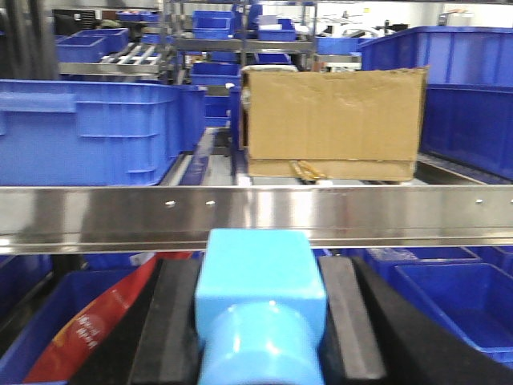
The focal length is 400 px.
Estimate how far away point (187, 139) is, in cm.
99.1
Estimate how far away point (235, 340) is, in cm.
7.9
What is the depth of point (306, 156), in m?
0.727
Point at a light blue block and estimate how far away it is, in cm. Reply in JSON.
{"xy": [260, 260], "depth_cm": 9.9}
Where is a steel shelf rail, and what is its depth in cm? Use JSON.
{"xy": [256, 212], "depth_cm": 60.6}
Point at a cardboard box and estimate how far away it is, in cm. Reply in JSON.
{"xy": [333, 120], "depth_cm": 71.1}
